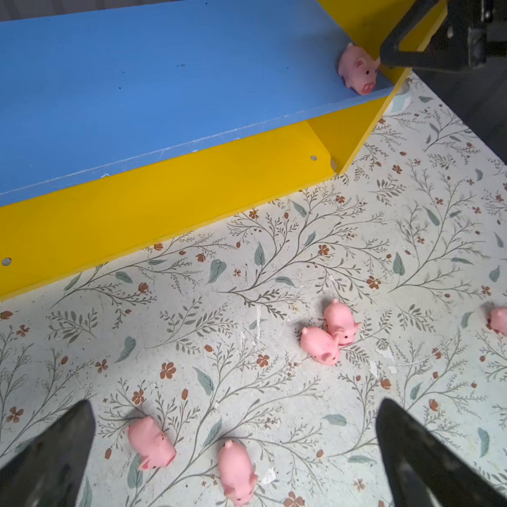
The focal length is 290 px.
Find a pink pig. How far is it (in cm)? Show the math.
Location: (151, 444)
Opposite edges: (133, 448), (167, 438)
Size in pixels = sqrt((167 - 133)**2 + (448 - 438)**2) = 35 px
Actual size ~ 3.0 cm
Depth = focal length * actual size / size in pixels = 290 * 3.0 / 35 = 24.9 cm
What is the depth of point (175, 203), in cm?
38.0
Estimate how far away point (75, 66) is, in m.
0.271
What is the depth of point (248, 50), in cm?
31.5
